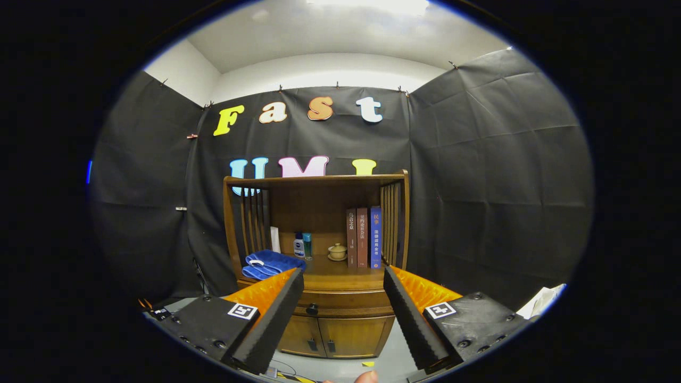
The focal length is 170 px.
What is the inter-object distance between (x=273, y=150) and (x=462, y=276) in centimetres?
157.9

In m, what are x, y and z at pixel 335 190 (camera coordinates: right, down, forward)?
(-0.041, -0.044, 0.803)

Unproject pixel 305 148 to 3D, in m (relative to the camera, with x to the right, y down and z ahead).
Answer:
(-0.282, -0.419, 1.208)

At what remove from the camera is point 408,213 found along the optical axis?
0.442 metres

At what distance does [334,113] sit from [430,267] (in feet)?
4.811

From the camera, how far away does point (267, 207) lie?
0.784m

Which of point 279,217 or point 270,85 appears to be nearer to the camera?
point 279,217

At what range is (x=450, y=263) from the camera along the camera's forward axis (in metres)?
0.823

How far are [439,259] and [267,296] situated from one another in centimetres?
111.0

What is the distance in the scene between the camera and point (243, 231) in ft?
1.835

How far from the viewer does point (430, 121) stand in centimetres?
102.8

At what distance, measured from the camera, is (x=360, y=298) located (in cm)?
44.0

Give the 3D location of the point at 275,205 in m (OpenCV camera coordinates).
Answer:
(-0.335, 0.040, 0.810)

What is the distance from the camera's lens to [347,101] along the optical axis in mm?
1237

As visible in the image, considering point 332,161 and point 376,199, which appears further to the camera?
point 332,161

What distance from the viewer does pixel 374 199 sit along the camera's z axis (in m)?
0.796

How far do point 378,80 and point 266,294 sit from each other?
72.91 inches

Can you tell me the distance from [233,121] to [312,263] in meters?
1.435

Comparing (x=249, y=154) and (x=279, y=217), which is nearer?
(x=279, y=217)

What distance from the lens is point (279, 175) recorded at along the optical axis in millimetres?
1192

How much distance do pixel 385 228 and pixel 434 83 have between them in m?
1.280
